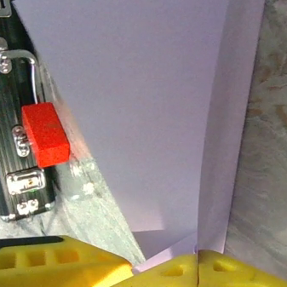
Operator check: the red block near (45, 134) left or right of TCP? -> left
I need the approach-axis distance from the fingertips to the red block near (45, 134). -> about 0.227 metres
